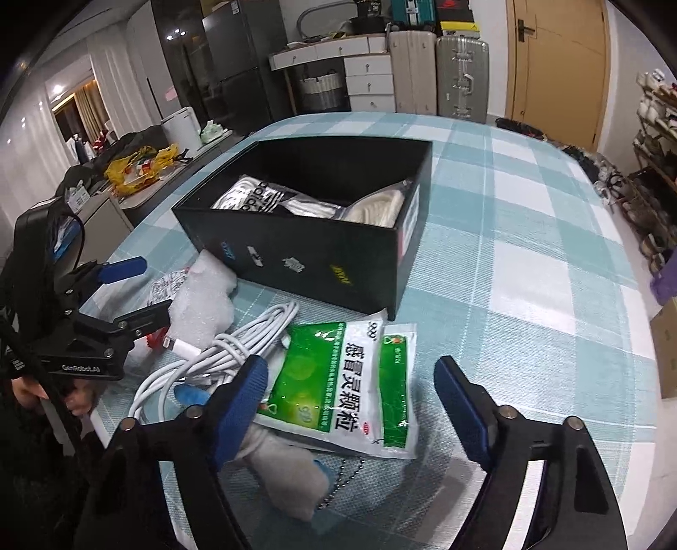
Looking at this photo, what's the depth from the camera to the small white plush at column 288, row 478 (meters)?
0.100 meters
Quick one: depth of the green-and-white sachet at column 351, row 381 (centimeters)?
12.5 centimeters
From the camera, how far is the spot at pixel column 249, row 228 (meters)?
0.145 meters
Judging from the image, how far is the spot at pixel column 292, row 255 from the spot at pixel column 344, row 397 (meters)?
0.085 meters
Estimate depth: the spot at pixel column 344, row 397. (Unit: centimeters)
11.9 centimeters
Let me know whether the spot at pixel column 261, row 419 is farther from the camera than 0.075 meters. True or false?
true
